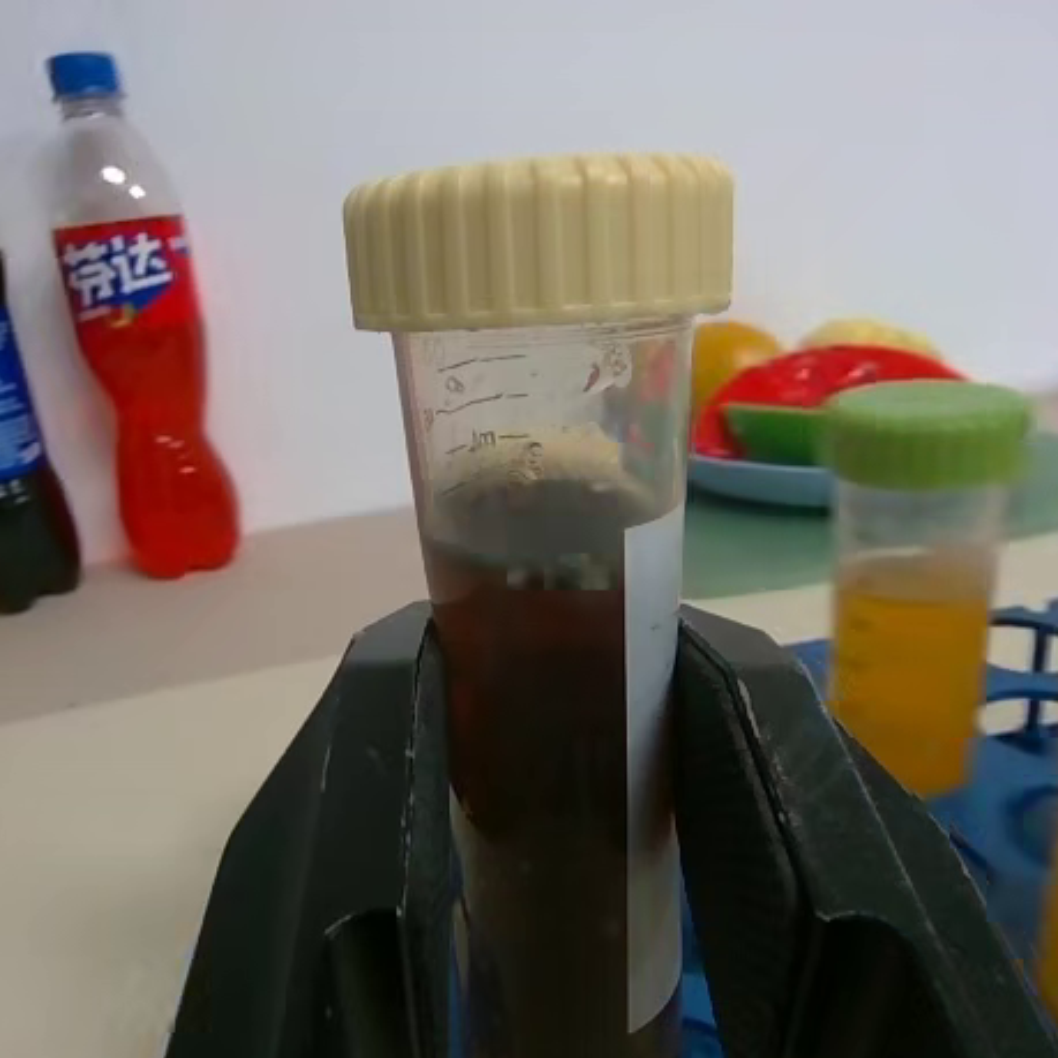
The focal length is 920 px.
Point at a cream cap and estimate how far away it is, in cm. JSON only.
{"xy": [591, 236], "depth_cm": 6.7}
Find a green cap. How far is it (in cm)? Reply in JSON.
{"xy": [913, 436], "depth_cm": 15.1}
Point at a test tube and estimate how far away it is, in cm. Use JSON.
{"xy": [540, 286], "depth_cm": 6.8}
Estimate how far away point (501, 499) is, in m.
0.077
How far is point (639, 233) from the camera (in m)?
0.068
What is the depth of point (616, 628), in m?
0.078
